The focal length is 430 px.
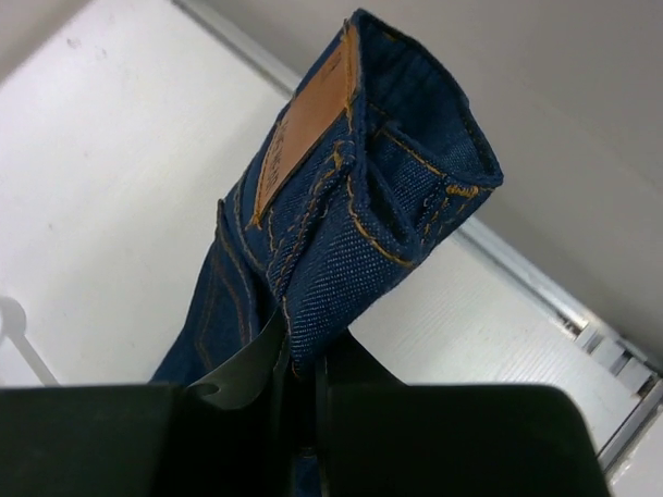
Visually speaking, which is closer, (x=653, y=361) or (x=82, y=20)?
(x=653, y=361)

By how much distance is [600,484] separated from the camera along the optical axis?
1.17 inches

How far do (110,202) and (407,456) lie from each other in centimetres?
47.6

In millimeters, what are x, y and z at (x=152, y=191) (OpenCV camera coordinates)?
(-184, -58, 440)

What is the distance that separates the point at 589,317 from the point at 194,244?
1.268 ft

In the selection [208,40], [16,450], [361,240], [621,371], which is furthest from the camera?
[208,40]

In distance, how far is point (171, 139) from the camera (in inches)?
17.73

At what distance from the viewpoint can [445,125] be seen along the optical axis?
0.105 metres

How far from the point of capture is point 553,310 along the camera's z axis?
1.321 ft

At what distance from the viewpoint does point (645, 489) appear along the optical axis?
35.5cm

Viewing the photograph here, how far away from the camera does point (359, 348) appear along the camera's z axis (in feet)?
0.320

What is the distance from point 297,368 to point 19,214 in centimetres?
48.0

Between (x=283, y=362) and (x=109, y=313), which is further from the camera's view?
(x=109, y=313)

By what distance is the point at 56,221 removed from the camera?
17.29 inches

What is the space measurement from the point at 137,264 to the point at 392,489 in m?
0.442

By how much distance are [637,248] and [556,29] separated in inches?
6.93

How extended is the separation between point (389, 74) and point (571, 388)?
0.377 meters

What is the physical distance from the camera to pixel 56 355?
41.1cm

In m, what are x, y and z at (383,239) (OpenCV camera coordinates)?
(0.010, -0.002, 0.086)

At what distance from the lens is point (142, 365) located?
40.5 cm

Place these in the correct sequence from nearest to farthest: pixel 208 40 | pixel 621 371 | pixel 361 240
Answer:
pixel 361 240 < pixel 621 371 < pixel 208 40

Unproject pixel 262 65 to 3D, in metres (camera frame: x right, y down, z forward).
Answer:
(-0.076, -0.202, 0.473)

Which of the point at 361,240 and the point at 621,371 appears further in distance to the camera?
the point at 621,371
